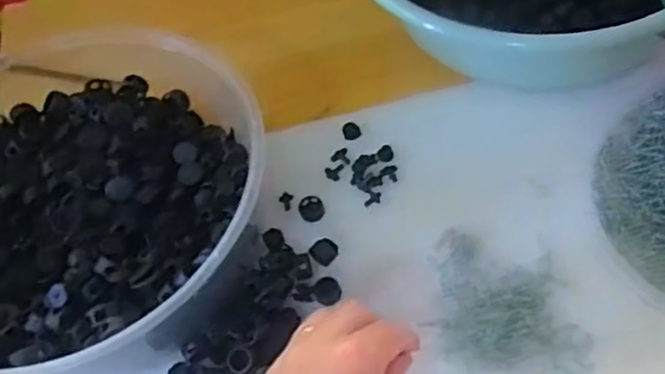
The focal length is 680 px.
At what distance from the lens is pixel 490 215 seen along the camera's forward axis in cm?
48.4

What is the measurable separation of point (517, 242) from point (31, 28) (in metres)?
0.52

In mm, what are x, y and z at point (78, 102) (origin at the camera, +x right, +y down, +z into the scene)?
(-175, -61, 530)

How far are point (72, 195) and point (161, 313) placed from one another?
0.16 meters

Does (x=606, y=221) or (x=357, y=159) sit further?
(x=357, y=159)

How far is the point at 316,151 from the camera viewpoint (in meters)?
0.54

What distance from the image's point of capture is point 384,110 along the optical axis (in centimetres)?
54.8

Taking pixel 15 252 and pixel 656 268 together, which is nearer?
pixel 656 268

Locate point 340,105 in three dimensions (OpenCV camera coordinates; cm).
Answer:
(1.0, -6.9, 58.1)

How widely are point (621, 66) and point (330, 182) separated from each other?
9.88 inches

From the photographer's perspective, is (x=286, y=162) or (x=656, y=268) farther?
(x=286, y=162)

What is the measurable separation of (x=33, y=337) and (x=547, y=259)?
31.8cm

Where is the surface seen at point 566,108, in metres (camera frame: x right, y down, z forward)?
(0.185, -0.062, 0.512)

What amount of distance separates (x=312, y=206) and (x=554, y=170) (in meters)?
0.18

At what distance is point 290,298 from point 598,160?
0.796ft

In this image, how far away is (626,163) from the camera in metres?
0.47

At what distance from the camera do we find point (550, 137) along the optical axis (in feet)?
1.65

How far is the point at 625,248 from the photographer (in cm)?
44.0

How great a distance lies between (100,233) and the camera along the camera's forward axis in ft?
1.56

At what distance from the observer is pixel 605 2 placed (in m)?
0.54

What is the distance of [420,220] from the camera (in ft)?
1.61
